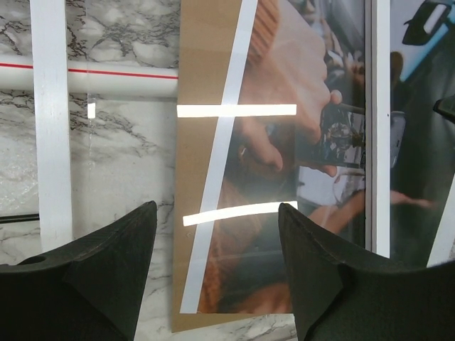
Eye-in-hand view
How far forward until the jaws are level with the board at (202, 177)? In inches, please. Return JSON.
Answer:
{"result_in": 3.1}
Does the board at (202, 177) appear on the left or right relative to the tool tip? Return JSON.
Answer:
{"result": "left"}
